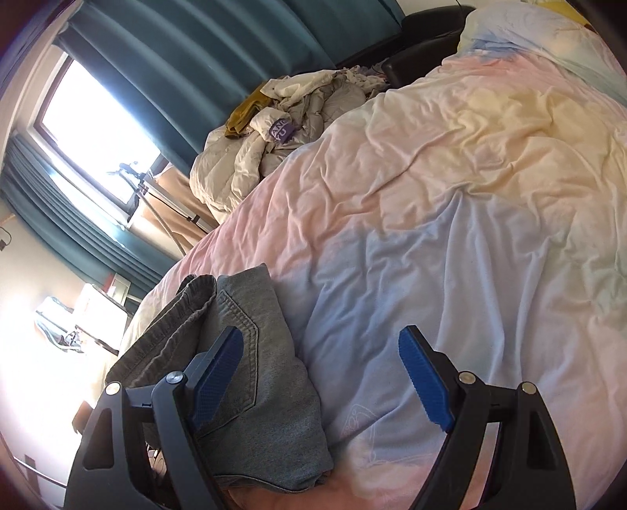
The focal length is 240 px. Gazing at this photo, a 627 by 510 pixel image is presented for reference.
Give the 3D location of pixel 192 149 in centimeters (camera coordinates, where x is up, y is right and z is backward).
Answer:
(65.6, -72.0, -112.1)

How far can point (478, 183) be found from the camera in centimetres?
21.4

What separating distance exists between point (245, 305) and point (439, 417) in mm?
226

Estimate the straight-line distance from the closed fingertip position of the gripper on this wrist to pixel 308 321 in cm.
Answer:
12.4

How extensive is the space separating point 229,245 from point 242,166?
56.9 cm

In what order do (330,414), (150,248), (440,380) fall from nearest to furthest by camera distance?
(440,380)
(330,414)
(150,248)

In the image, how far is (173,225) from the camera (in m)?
1.30

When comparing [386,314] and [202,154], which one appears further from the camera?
[202,154]

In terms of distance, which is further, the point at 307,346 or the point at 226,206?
the point at 226,206

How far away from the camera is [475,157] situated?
0.23 meters

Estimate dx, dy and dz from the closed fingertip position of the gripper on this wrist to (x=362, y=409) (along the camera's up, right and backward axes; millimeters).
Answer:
(-82, 34, -41)

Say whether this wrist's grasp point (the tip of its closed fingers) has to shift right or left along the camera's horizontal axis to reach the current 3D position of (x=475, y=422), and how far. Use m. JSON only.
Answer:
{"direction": "right", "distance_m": 0.044}

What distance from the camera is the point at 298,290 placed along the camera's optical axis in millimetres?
282

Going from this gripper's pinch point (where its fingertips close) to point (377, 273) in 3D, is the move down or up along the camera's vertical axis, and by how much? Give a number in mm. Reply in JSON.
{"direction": "up", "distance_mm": 28}

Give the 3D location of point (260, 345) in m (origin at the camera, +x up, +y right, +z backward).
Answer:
(-0.079, -0.058, -0.223)

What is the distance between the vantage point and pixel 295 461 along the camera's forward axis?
0.14 m

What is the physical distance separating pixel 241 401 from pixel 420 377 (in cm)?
18.1

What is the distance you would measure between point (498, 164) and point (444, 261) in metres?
0.15

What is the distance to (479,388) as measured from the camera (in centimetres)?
6.0

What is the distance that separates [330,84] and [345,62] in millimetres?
529

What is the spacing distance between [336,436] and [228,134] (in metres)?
1.16

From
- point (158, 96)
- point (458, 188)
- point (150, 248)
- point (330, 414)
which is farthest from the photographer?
point (150, 248)

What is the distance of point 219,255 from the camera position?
0.43m

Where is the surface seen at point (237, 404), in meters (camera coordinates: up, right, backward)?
(-0.134, -0.079, -0.194)

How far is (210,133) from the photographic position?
106.2 cm

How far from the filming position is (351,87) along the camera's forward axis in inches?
29.97

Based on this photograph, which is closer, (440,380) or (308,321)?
(440,380)
